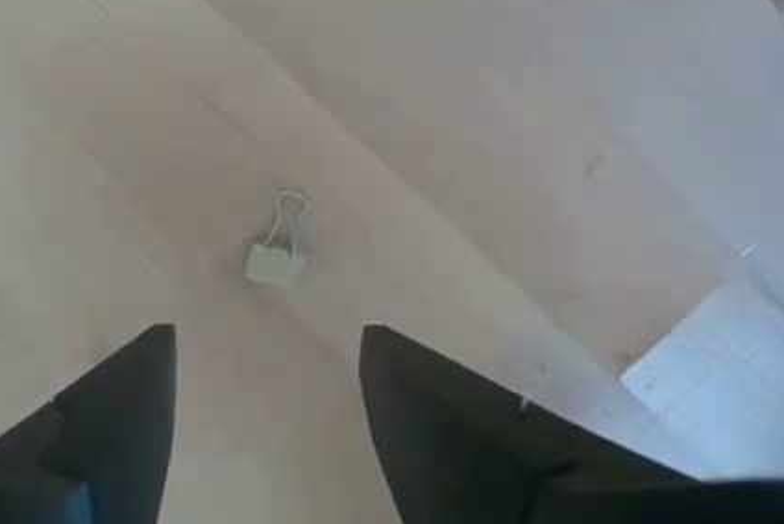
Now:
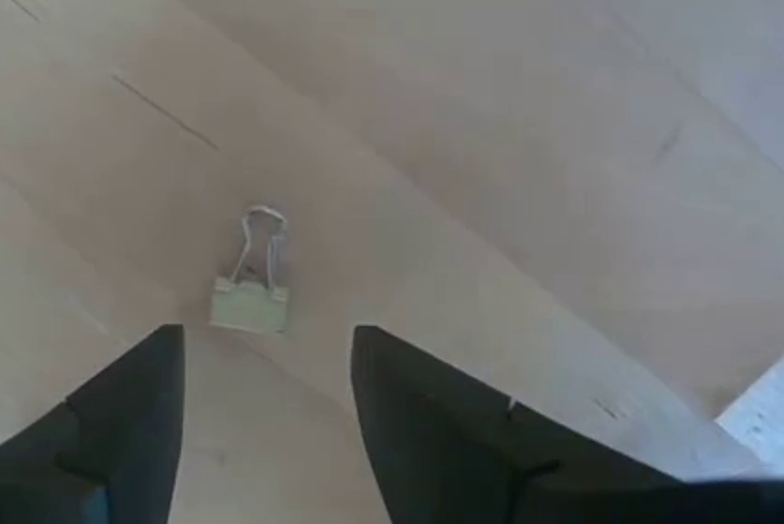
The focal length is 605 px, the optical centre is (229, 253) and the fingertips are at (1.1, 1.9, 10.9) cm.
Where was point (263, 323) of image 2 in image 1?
[285, 281]
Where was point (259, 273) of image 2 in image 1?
[285, 242]
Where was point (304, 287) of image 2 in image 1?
[318, 255]
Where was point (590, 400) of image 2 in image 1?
[526, 358]
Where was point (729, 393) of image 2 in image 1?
[630, 357]
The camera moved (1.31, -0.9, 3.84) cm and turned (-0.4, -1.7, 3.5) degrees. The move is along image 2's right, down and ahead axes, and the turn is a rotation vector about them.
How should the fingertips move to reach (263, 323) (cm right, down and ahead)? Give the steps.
In image 1: (285, 281)
Lens distortion: small
Without the rotation = (285, 281) rotated by (0.4, 1.7, -3.5) degrees = (305, 273)
Shift in y = 273 - 323 = -50 px
Pixels from centre = 273 - 253 = 20 px
Depth = (focal length × move down - pixels from centre × move ahead) / shift = (605 × (-0.9) - 20 × 3.84) / (-50) = (-544.5 - 76.8) / (-50) = -621.3 / (-50) = 12.4 cm
Right of the camera = (x - centre x) × depth / focal length = (263 - 229) × 12.4 / 605 = 0.7 cm
Down from the camera = (y - centre y) × depth / focal length = (323 - 253) × 12.4 / 605 = 1.4 cm
From the fingertips = (right, down, depth) - fingertips = (0.7, 1.4, 12.4) - (1.1, 1.9, 10.9) = (-0.4, -0.5, 1.5) cm
If I closed now, would that point be between the fingertips? no
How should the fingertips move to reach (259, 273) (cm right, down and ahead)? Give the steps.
In image 1: (285, 242)
Lens distortion: small
Without the rotation = (285, 242) rotated by (0.4, 1.7, -3.5) degrees = (302, 234)
Shift in x = 302 - 259 = 43 px
Pixels from centre = 302 - 229 = 73 px
Depth = (focal length × move right - pixels from centre × move ahead) / shift = (605 × 1.31 - 73 × 3.84) / 43 = (792.55 - 280.32) / 43 = 512.23 / 43 = 11.9 cm
Right of the camera = (x - centre x) × depth / focal length = (259 - 229) × 11.9 / 605 = 0.6 cm
Down from the camera = (y - centre y) × depth / focal length = (273 - 253) × 11.9 / 605 = 0.4 cm
From the fingertips = (right, down, depth) - fingertips = (0.6, 0.4, 11.9) - (1.1, 1.9, 10.9) = (-0.5, -1.5, 1.0) cm
If I closed now, would that point be between the fingertips? maybe
